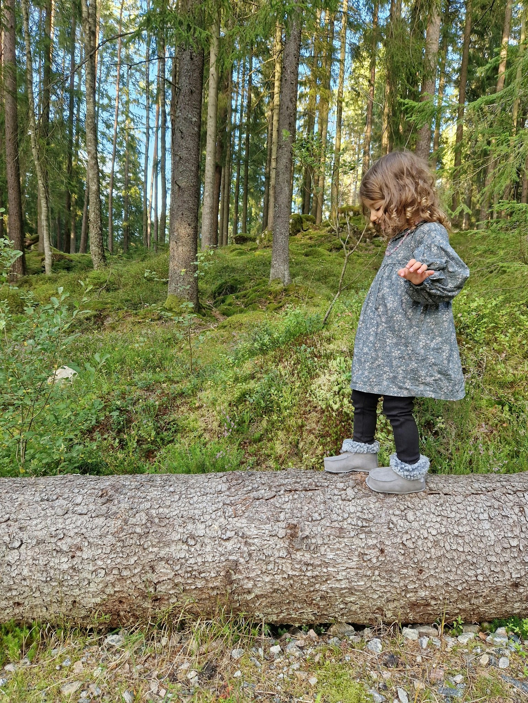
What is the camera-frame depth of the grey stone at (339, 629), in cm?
206.1
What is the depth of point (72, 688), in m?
1.669
